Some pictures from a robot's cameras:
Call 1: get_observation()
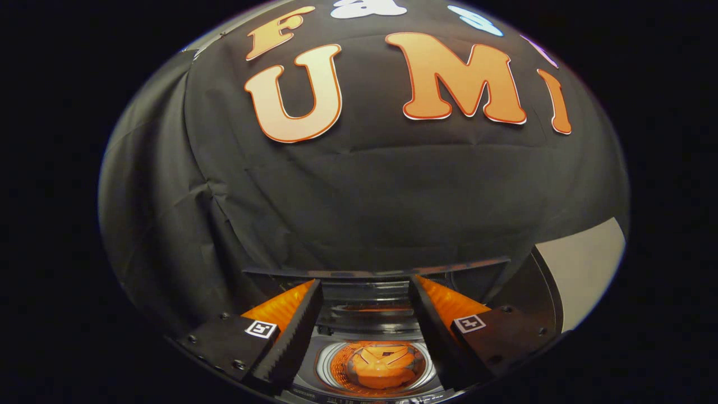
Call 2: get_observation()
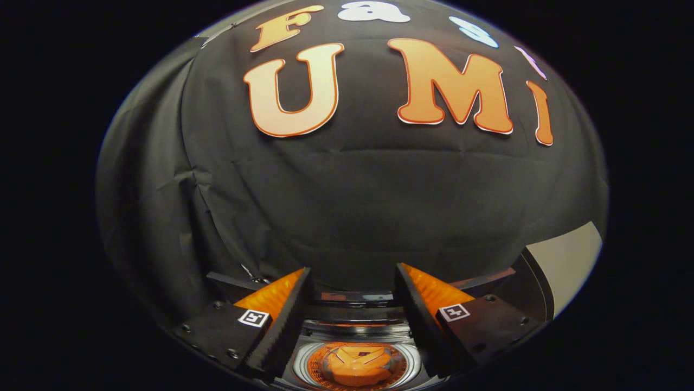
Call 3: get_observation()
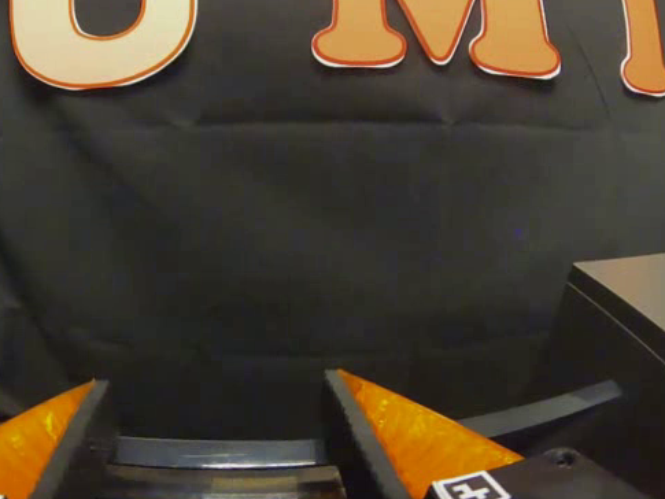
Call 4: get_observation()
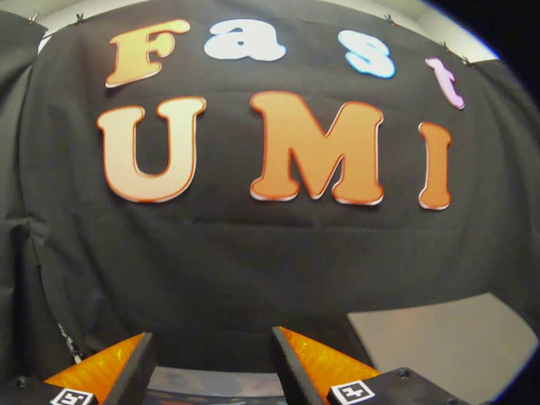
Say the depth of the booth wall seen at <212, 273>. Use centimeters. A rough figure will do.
Approximately 62cm.

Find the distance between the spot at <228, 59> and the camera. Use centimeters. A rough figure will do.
Approximately 59cm.

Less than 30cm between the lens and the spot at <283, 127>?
No.

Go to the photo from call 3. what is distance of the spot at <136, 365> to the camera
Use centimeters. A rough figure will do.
Approximately 64cm.

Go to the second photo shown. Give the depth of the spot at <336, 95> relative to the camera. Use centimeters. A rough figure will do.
Approximately 37cm.

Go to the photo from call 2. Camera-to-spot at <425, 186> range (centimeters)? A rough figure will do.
Approximately 45cm.

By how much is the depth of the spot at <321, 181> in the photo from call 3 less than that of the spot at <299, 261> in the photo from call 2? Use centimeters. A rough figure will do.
11cm.

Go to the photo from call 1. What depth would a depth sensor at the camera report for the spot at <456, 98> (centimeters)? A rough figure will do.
Approximately 33cm.

